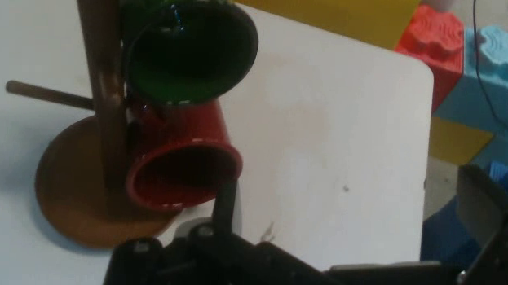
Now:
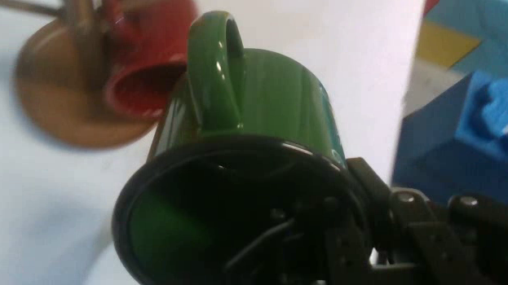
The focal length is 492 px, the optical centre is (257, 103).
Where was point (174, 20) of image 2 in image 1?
[195, 108]
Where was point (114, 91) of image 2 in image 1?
[135, 182]
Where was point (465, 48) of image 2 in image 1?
[479, 140]
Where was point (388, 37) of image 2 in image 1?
[404, 123]
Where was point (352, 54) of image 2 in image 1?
[370, 141]
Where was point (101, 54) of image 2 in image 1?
[123, 145]
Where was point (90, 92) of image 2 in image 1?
[109, 188]
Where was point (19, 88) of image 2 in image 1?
[39, 187]
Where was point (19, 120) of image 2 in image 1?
[37, 221]
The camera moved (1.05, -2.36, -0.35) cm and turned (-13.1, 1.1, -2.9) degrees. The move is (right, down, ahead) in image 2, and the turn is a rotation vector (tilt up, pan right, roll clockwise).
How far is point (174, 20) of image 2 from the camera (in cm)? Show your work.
Same point in image 1: (195, 108)
Lens distortion: small
With the camera's turn undone = (195, 108) rotated by (13.1, -1.1, 2.9) degrees = (186, -10)
Parallax in y = -10 - 20 = -30 px
Pixels from centre = -10 - 103 = -113 px
Depth = (focal length * move down - pixels from centre * move ahead) / parallax = (492 * (-2.36) - (-113) * (-0.35)) / (-30) = (-1161.12 - 39.55) / (-30) = -1200.67 / (-30) = 40.0 cm
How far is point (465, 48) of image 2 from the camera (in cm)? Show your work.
Same point in image 1: (479, 140)
Lens distortion: small
With the camera's turn undone = (479, 140) rotated by (13.1, -1.1, 2.9) degrees = (470, 38)
Parallax in y = 38 - 48 = -10 px
Pixels from centre = 38 - 103 = -65 px
Depth = (focal length * move down - pixels from centre * move ahead) / parallax = (492 * (-2.36) - (-65) * (-0.35)) / (-10) = (-1161.12 - 22.75) / (-10) = -1183.87 / (-10) = 118.4 cm
